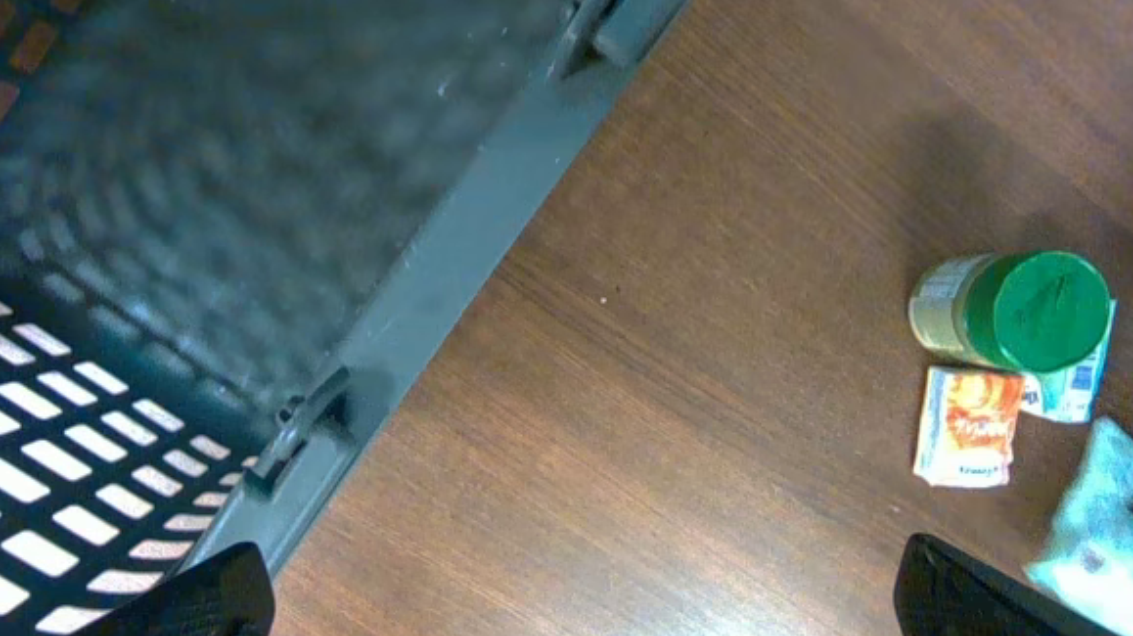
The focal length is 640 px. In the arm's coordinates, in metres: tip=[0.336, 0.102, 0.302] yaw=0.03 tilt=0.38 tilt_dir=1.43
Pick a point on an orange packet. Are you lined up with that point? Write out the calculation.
Orange packet: pixel (971, 404)
Where the gripper would land: (554, 363)
Gap right in the picture ≈ 0.264 m
Gap up in the picture ≈ -0.023 m
Picture right, in the arm's axes = (cos(yaw), sin(yaw)) = (cos(0.03), sin(0.03)) = (1.000, 0.030)
Picture up, in the arm's axes = (-sin(yaw), cos(yaw)) = (-0.030, 1.000)
Move = gap right × picture right + gap up × picture up = 0.264 × (1.000, 0.030) + (-0.023) × (-0.030, 1.000) = (0.265, -0.015) m
Target = tip + move = (0.336, 0.102) + (0.265, -0.015) = (0.601, 0.087) m
Distance to move = √(0.265² + (-0.015)²) = 0.265 m
Lined up (within 0.02 m)? 0.265 ≥ 0.02, so no
